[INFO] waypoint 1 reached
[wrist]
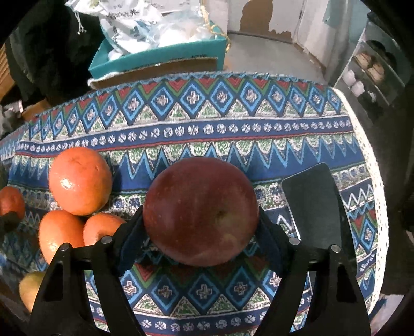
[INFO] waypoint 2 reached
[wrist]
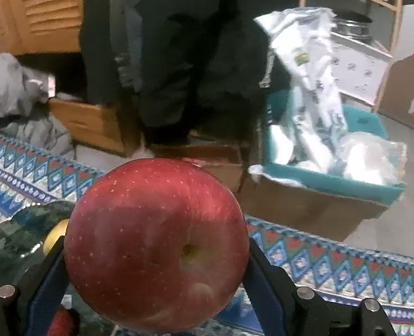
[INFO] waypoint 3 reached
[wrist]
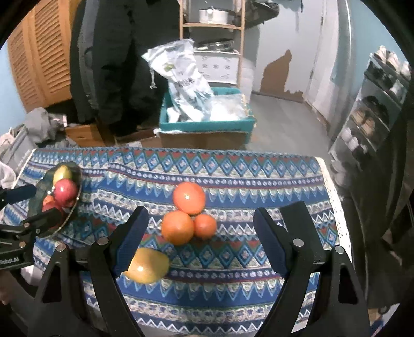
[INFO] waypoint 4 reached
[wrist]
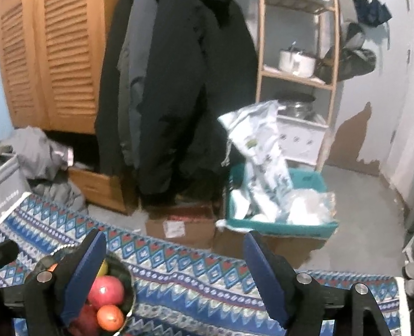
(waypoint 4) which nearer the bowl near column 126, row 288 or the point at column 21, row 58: the bowl near column 126, row 288
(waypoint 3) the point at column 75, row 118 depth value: 0.82 metres
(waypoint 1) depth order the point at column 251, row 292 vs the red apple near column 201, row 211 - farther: the point at column 251, row 292
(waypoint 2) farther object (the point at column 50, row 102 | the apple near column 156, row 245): the point at column 50, row 102
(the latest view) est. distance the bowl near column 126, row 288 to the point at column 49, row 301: 0.34 metres
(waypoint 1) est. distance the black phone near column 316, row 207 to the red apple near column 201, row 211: 0.13 metres
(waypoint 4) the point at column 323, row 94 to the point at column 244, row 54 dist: 0.47 metres
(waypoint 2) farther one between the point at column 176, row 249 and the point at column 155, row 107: the point at column 155, row 107
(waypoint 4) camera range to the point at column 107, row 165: 0.71 metres
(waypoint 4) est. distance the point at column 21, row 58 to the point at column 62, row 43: 0.30 metres
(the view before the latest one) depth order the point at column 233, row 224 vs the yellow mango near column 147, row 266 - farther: the point at column 233, row 224
